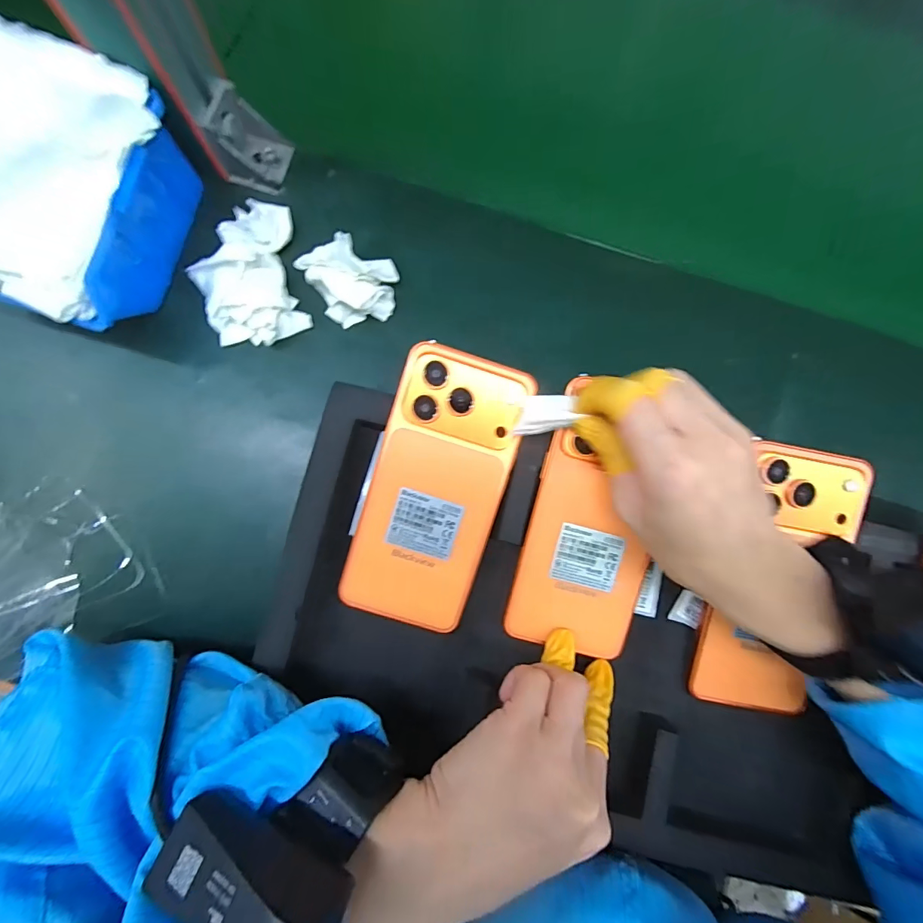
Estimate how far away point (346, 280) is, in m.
0.273
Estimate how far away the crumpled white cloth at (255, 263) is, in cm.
28.8
